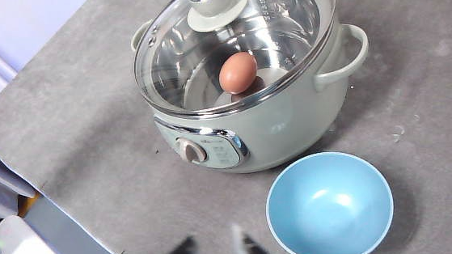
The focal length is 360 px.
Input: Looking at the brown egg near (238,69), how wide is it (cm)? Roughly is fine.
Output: Around 6 cm, I'd say.
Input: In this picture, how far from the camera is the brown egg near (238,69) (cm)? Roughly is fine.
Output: Estimated at 45 cm.
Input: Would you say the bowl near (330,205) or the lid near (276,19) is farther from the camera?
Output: That would be the lid.
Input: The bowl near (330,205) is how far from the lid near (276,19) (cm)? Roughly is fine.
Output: About 25 cm.
